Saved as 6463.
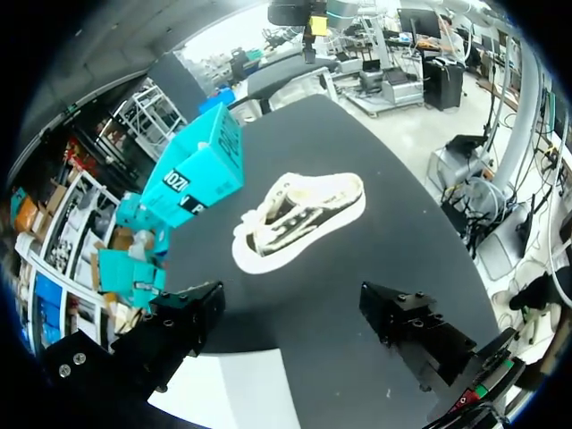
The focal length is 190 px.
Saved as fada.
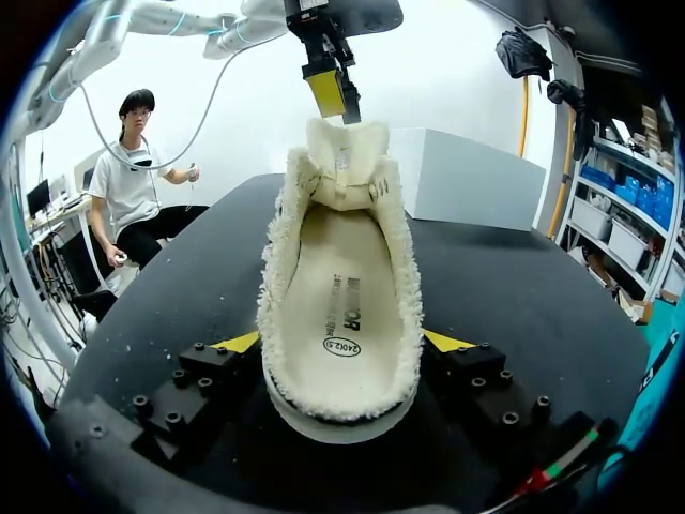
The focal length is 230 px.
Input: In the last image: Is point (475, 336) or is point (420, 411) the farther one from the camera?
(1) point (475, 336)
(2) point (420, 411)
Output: (1)
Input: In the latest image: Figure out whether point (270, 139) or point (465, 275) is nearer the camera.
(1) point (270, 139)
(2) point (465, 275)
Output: (2)
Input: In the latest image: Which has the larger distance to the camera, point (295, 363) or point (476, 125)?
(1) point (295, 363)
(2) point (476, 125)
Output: (2)
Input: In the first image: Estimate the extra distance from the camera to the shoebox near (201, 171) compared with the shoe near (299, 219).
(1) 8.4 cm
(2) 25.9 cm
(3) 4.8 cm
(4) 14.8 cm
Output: (4)
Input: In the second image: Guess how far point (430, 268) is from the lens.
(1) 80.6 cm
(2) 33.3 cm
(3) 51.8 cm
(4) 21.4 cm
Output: (4)
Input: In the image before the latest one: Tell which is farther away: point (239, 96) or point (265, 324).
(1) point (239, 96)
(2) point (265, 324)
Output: (1)
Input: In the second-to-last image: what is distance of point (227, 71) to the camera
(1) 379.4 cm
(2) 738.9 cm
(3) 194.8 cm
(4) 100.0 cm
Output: (1)
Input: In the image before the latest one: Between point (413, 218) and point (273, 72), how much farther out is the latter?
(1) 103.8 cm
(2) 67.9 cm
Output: (1)
